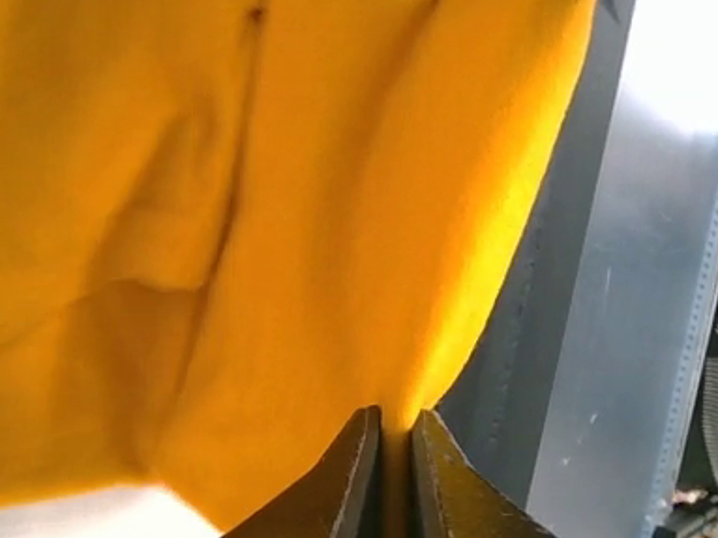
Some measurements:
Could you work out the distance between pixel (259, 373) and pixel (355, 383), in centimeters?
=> 3.6 cm
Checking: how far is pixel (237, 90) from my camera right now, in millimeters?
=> 207 mm
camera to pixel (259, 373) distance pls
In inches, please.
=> 7.0 in
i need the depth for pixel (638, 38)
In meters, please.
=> 0.475 m
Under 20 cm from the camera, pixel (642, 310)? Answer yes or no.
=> no
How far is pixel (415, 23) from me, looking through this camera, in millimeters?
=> 177 mm
